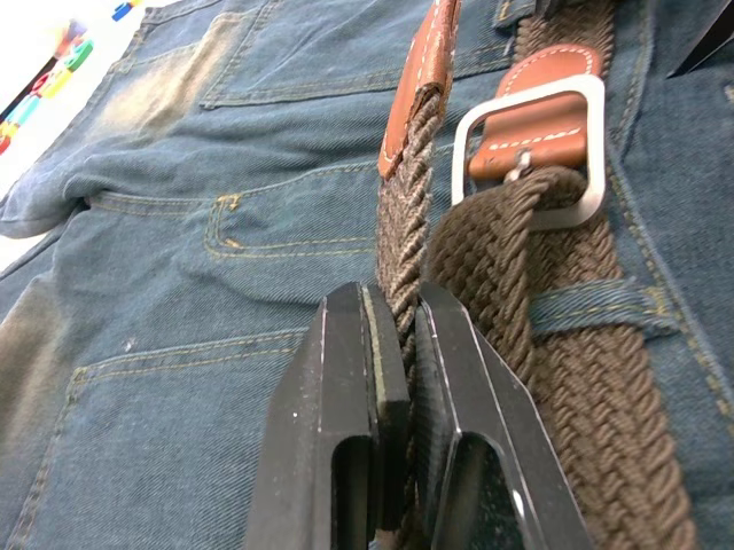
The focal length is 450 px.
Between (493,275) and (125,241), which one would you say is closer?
(493,275)

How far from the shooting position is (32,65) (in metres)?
0.60

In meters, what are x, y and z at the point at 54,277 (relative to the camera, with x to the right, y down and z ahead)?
(-0.181, 0.003, 0.264)

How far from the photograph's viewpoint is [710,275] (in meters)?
0.12

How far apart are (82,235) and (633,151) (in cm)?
29.1

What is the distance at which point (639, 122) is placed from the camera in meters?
0.14

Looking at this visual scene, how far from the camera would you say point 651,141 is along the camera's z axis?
138 mm

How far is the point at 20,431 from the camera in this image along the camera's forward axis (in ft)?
0.72

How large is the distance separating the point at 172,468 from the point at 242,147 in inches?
6.26

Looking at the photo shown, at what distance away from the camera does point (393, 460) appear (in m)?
0.07

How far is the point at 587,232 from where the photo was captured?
4.86 inches

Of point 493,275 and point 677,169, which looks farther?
point 677,169

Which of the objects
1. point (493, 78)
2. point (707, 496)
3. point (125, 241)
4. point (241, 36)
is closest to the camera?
point (707, 496)

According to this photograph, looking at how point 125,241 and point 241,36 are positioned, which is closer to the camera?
point 125,241

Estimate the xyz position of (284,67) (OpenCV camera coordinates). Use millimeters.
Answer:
(-47, -123, 269)

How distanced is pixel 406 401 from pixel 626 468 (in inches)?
2.37

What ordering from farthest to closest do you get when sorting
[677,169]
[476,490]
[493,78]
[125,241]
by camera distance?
[125,241]
[493,78]
[677,169]
[476,490]

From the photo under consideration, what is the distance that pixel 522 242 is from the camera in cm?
10.2

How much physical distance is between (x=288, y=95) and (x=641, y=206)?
0.623 feet

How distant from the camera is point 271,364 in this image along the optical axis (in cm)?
16.6

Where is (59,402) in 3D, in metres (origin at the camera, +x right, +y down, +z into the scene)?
(-0.149, 0.063, 0.220)

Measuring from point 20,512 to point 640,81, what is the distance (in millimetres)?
296

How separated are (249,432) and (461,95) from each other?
0.504ft
